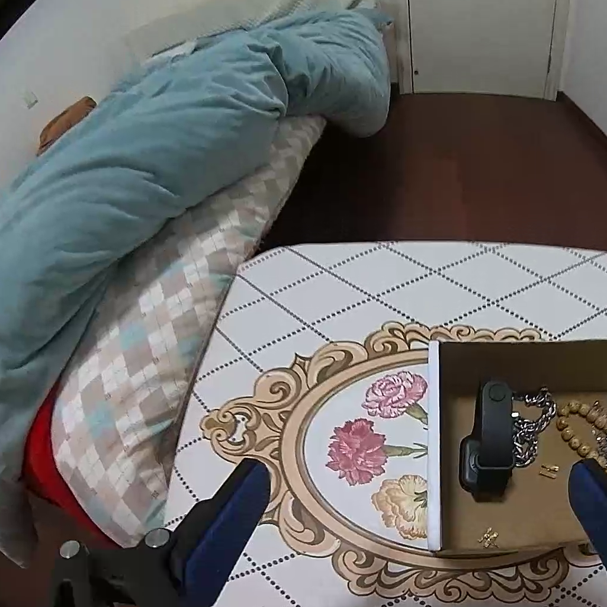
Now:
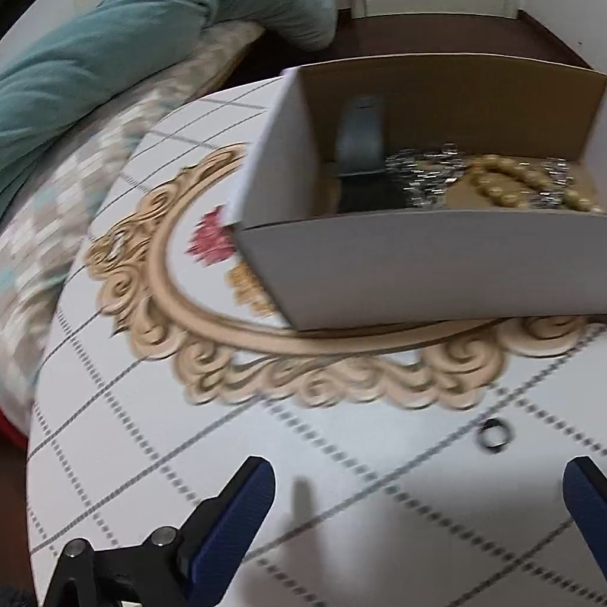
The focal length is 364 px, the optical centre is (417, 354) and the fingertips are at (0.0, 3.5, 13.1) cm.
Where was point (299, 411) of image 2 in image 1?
[438, 604]
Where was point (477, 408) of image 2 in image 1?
[548, 600]
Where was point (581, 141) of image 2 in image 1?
out of view
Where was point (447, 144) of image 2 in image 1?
[542, 389]
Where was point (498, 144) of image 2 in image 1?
[578, 381]
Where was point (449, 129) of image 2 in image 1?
[546, 382]
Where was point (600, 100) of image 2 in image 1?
out of view
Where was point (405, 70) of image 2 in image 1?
[520, 350]
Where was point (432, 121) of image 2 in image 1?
[533, 375]
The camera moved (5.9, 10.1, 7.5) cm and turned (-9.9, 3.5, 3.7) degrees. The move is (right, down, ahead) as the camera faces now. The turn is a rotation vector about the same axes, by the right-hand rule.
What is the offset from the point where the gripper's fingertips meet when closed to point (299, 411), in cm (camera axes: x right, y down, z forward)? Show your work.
Same point in image 1: (438, 604)
Lens distortion: too large to triangulate
Depth ≈ 14.4 cm
Right of the camera ≈ -4.9 cm
Down from the camera ≈ 2.3 cm
From the fingertips = (right, down, depth) − fingertips = (-4.9, 2.3, 14.4) − (0.0, 3.5, 13.1) = (-4.9, -1.2, 1.3) cm
Would closing now pinch that exact spot? no
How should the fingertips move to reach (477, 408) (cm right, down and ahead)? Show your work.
Same point in image 1: (548, 600)
Lens distortion: too large to triangulate
Depth ≈ 14.5 cm
Right of the camera = (x − centre x) × depth / focal length = (477 − 417) × 14.5 / 364 = 2.4 cm
Down from the camera = (y − centre y) × depth / focal length = (408 − 354) × 14.5 / 364 = 2.2 cm
From the fingertips = (right, down, depth) − fingertips = (2.4, 2.2, 14.5) − (0.0, 3.5, 13.1) = (2.4, -1.3, 1.4) cm
Would closing now pinch that exact spot? no
